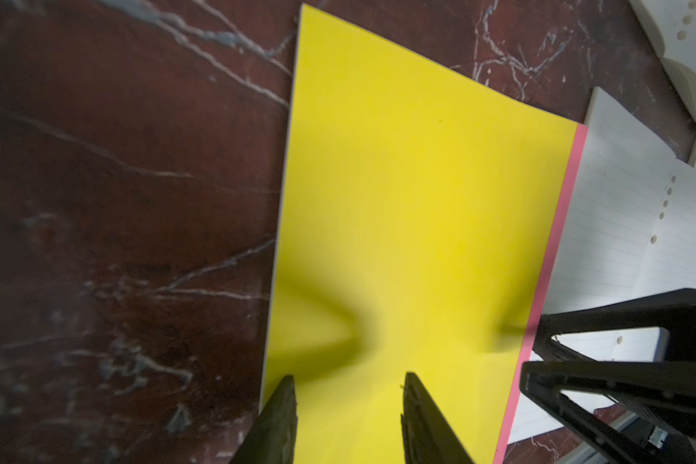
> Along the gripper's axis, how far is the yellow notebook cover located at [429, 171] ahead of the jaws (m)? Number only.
0.045
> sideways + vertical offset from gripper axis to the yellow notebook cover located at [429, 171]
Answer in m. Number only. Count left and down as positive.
-0.032, -0.055
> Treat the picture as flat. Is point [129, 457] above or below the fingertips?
below
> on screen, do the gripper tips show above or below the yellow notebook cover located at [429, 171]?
below
